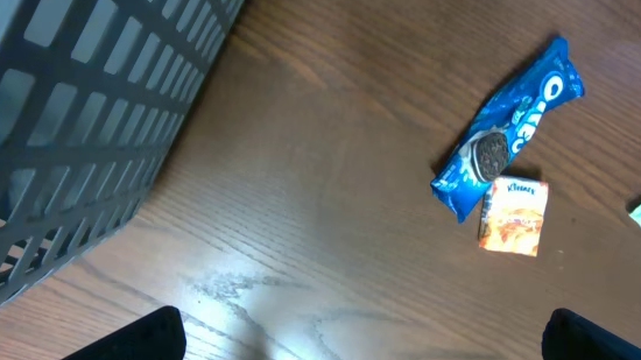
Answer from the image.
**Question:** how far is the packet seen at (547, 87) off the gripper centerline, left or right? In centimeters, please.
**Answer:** right: 16.7 cm

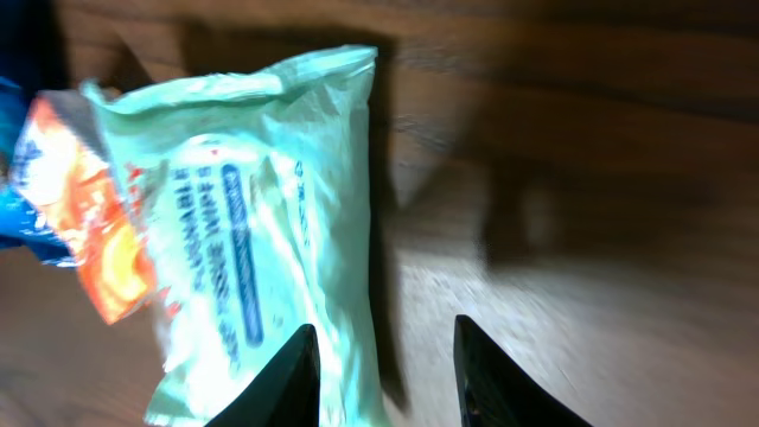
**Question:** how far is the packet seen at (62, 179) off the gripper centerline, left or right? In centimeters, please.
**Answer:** left: 10.3 cm

